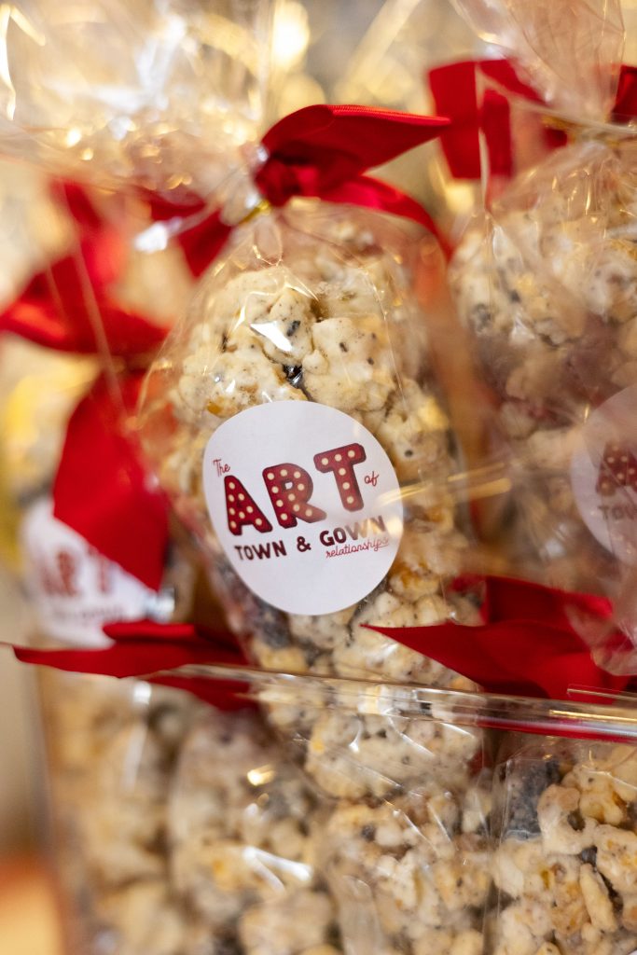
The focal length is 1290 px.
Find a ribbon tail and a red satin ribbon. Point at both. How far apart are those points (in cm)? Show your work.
Ribbon tail: at (146, 669), depth ≈ 32.9 cm
Red satin ribbon: at (316, 171), depth ≈ 33.3 cm
Offset in the image plane ≈ 13.5 cm
Depth offset = 33.3 − 32.9 = 0.4 cm
Total distance = √(offset in the image plane² + depth offset²) = √(13.5² + 0.4²) = 13.5 cm
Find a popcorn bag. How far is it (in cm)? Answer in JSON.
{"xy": [312, 412], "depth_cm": 29.6}
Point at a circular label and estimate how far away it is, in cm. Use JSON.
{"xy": [303, 505], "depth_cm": 30.0}
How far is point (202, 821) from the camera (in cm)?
33.6
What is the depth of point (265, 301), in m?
0.304
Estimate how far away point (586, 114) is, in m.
0.312
